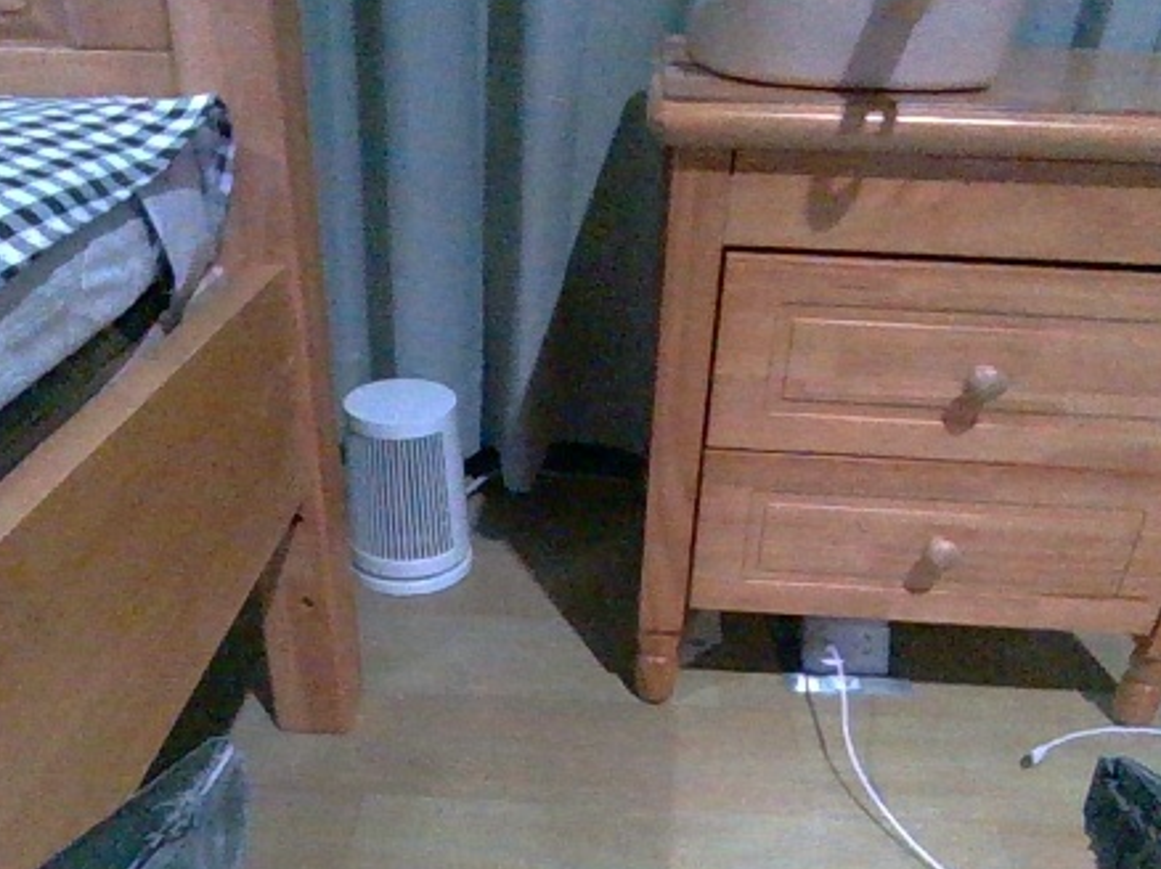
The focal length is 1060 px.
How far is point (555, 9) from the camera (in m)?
0.967
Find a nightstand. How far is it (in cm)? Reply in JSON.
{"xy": [971, 417], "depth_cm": 78.6}
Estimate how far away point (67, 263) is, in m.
0.473
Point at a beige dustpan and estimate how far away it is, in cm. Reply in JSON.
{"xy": [860, 22], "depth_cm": 65.3}
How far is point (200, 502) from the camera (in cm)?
54.9
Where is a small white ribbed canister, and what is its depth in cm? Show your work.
Position in the image: (409, 483)
Endpoints: (398, 378), (415, 595)
Size in the image = sqrt((415 - 398)**2 + (595 - 378)**2) = 218 px
Actual size ~ 22.4 cm
Distance = focal length * actual size / size in the image = 1060 * 22.4 / 218 = 108.9 cm
